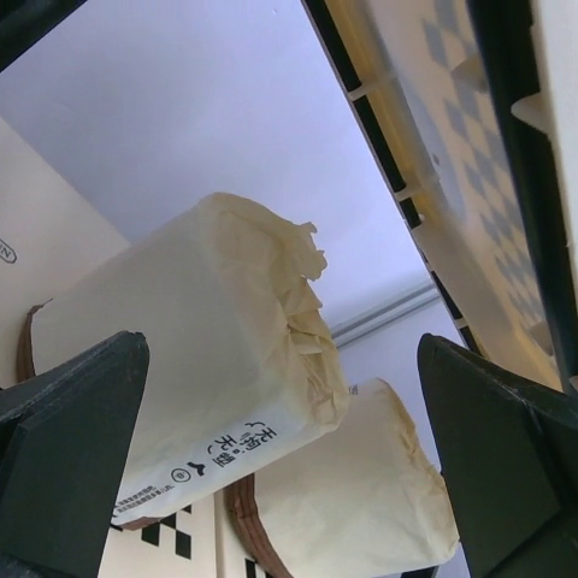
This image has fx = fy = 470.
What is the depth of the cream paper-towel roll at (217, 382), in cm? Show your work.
Real size: about 11.0 cm
Edges: (145, 241), (261, 466)
Apparent size = sqrt((261 - 145)^2 + (466 - 241)^2) = 253 px
Distance = focal length * real size / apparent size = 470 * 11.0 / 253 = 20.4 cm
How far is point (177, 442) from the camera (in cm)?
19.3
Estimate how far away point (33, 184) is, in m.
0.292
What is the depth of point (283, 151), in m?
0.488
